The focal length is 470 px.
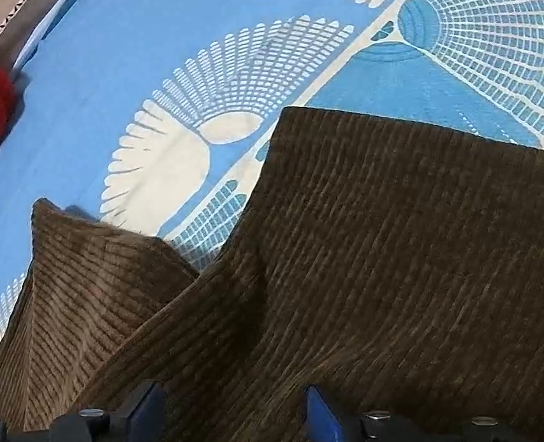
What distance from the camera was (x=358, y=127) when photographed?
29.2 centimetres

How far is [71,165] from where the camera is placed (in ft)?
1.595

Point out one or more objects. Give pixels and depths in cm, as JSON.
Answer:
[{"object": "brown pants", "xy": [401, 261], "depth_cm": 24.3}]

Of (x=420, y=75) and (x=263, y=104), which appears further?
(x=263, y=104)

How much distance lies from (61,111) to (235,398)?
470mm

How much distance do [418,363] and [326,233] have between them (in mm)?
95

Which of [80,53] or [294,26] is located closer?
[294,26]

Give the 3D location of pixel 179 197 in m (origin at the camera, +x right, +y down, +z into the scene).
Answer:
(-0.072, -0.019, 0.368)

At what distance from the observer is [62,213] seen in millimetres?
388

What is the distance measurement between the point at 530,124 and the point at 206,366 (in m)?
0.225

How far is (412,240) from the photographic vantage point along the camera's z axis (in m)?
0.246

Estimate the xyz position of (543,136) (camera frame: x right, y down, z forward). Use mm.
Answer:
(151, -51, 233)

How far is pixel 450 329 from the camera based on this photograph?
8.38 inches

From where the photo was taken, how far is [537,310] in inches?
7.63

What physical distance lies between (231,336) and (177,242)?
0.385ft

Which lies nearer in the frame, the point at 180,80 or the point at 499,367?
the point at 499,367

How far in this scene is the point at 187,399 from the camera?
0.747 feet

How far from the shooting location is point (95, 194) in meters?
0.436
